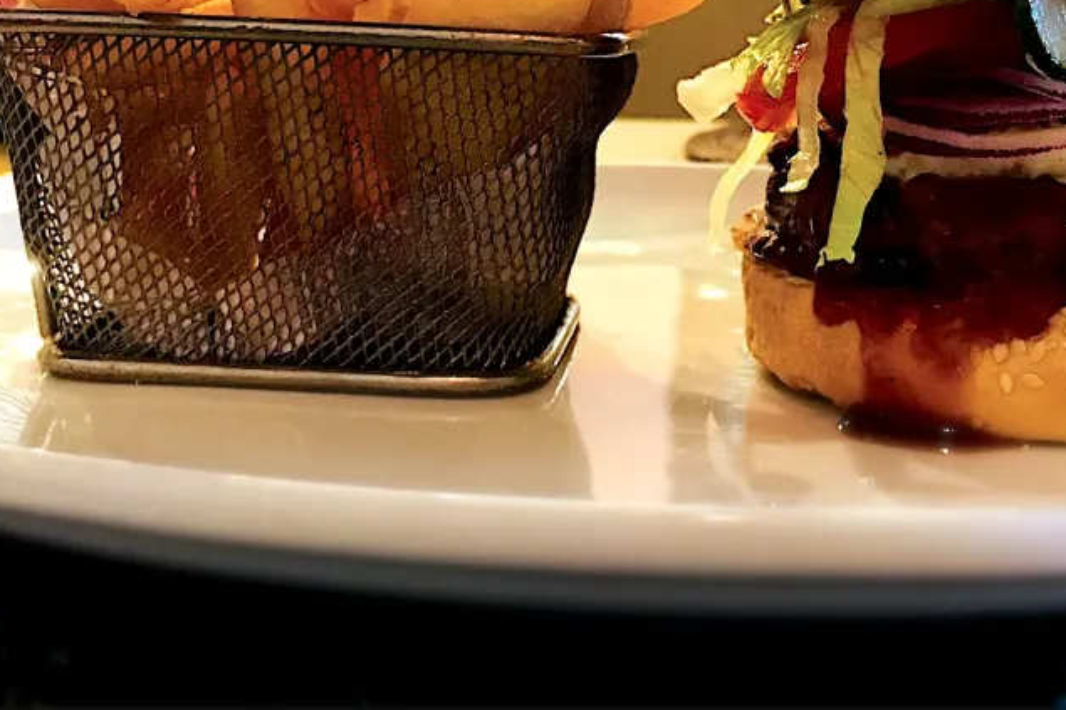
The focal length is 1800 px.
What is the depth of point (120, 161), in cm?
29.9
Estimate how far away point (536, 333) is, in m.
0.306
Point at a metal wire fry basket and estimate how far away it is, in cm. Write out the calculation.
Pixel: (301, 197)
Endpoints: (14, 177), (588, 212)
Size in pixels = √((588 - 14)² + (212 - 177)²) = 575 px
Physical size ≈ 9.5 cm
Distance from the camera = focal length · physical size / size in pixels = 1800 · 9.5 / 575 = 29.7 cm
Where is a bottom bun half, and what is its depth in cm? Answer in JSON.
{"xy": [1060, 370], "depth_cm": 27.4}
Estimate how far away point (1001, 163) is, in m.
0.288
